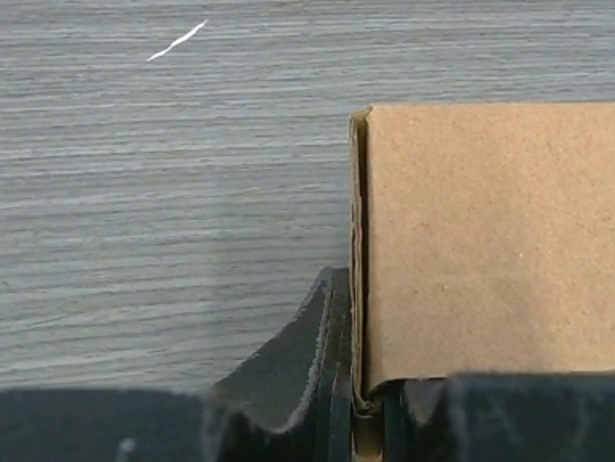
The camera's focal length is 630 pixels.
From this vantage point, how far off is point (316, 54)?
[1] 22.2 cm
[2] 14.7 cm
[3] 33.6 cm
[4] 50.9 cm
1
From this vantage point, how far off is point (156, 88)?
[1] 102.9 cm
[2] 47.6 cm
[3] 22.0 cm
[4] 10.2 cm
3
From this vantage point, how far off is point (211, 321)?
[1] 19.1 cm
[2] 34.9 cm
1
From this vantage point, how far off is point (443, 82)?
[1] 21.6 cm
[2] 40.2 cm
1
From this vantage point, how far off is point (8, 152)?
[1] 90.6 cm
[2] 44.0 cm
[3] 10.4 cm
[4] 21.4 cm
4
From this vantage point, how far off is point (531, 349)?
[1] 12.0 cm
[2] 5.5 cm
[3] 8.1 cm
3
